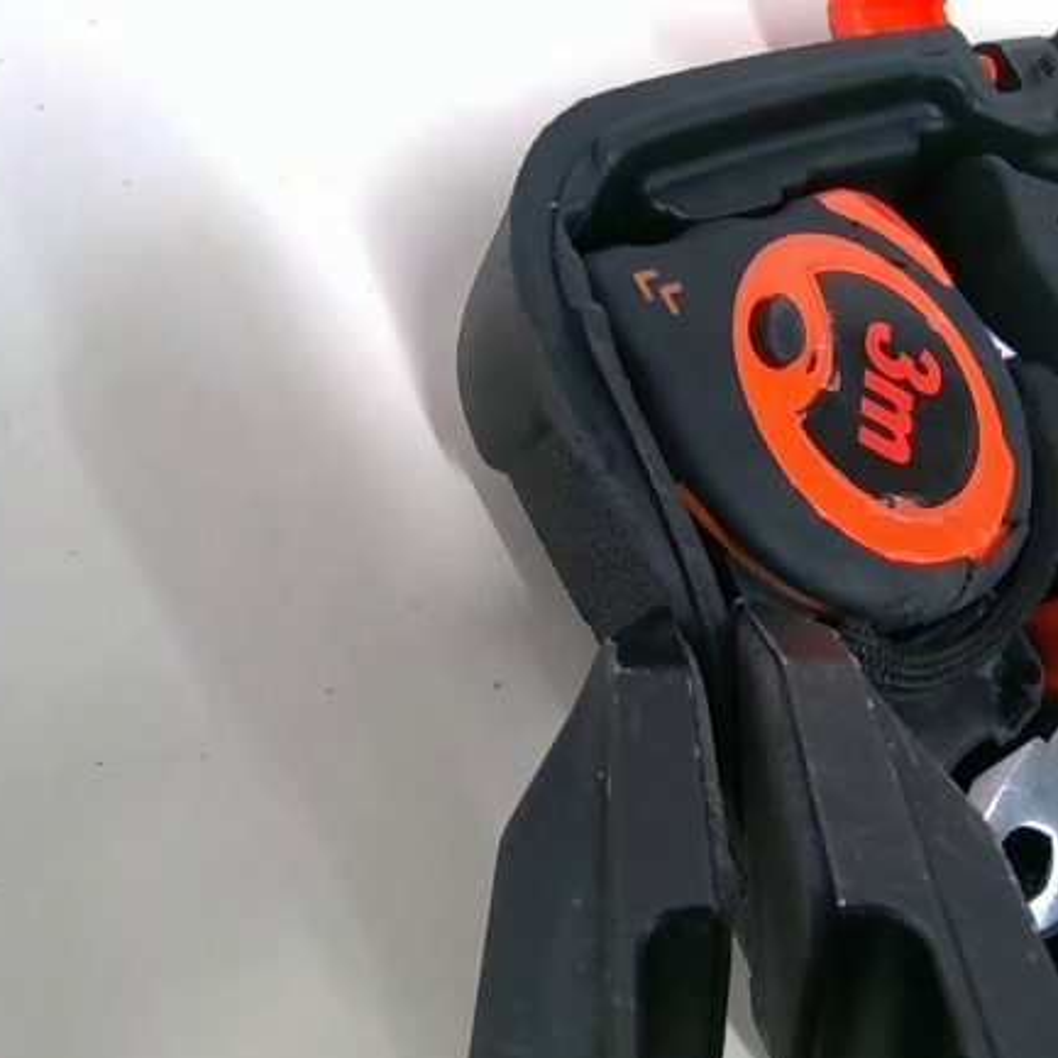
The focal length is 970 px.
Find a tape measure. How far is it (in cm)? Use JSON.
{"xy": [822, 389], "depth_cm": 11.0}
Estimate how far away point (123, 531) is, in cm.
12.3
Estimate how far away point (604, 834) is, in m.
0.066
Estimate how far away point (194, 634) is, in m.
0.122
